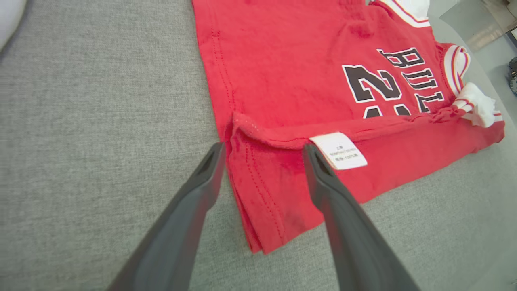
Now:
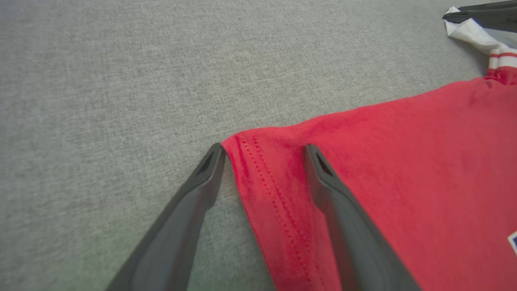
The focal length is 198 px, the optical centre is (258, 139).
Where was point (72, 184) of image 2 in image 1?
[112, 48]
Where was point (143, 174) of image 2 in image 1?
[155, 54]
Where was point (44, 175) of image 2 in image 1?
[95, 39]
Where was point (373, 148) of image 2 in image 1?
[303, 83]
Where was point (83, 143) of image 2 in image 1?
[121, 29]
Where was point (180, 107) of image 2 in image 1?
[184, 27]
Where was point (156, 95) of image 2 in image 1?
[171, 16]
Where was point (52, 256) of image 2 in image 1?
[94, 79]
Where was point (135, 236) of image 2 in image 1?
[145, 82]
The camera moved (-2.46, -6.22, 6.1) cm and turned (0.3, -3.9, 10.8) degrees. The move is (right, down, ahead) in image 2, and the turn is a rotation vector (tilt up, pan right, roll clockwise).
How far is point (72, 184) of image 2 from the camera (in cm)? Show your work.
Match in image 1: (112, 48)
Lens distortion: too large to triangulate
Depth ≈ 7.9 cm
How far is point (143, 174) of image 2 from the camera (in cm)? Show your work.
Match in image 1: (155, 54)
Lens distortion: small
Without the rotation = (155, 54) rotated by (-0.3, 3.9, -10.8) degrees = (158, 77)
Disparity in y = 77 - 174 = -97 px
Pixels from centre = 77 - 139 = -62 px
Depth = (focal length * move down - pixels from centre * move ahead) / disparity = (198 * (-6.22) - (-62) * 6.1) / (-97) = (-1231.56 - (-378.2)) / (-97) = -853.36 / (-97) = 8.8 cm
